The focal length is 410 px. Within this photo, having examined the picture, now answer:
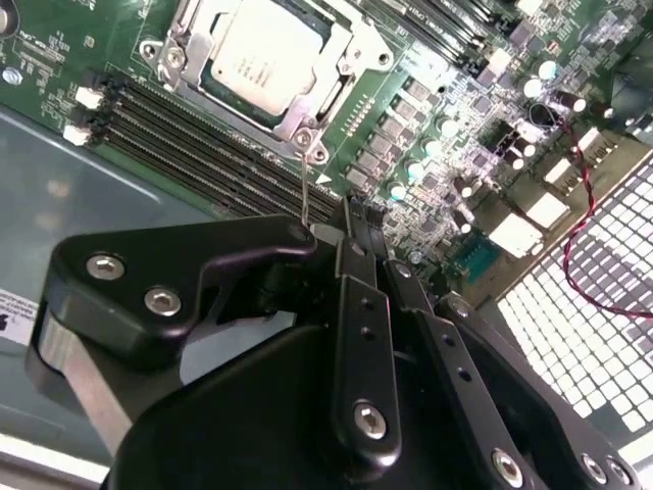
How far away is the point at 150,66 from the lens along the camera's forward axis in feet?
0.62

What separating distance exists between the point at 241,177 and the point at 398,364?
6.03 inches

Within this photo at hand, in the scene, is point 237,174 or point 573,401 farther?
point 237,174

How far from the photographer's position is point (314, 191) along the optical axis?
0.22 meters

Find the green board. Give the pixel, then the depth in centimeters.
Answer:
(448,112), 20.2 centimeters

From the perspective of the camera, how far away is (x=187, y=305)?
0.242 ft

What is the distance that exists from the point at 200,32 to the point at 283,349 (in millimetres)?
157

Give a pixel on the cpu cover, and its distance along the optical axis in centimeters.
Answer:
(345, 40), 17.9 centimeters

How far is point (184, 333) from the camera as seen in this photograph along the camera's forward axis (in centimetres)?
7.0

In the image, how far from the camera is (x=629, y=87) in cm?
19.2

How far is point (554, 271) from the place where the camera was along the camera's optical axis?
0.19m

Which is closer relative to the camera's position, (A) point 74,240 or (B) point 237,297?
(A) point 74,240

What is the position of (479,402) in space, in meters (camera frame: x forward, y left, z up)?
(0.078, -0.030, -0.031)

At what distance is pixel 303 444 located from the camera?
0.211 feet

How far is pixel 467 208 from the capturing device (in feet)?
0.75

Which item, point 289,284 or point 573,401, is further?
point 573,401

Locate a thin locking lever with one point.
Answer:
(303, 190)

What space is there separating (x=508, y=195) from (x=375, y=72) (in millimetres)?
97

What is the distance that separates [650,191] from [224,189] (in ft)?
0.65

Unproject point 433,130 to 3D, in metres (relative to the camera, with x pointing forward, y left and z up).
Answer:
(0.206, -0.055, 0.057)
